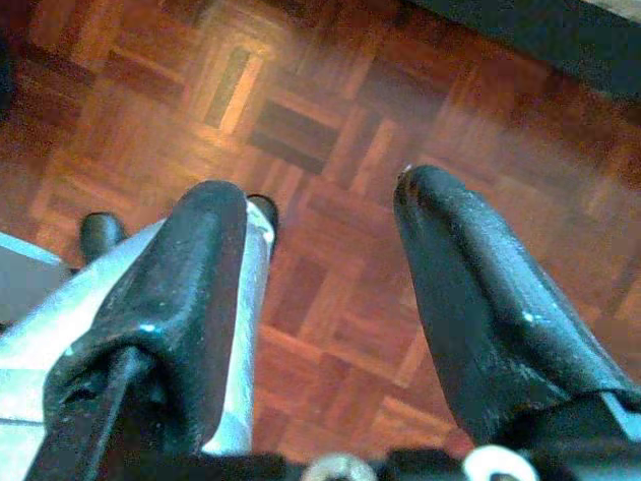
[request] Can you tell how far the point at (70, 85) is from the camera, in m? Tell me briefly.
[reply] It's about 0.640 metres away.
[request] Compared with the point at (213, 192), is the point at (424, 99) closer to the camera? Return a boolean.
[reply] False
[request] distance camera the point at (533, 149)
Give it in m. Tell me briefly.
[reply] Roughly 0.660 metres.
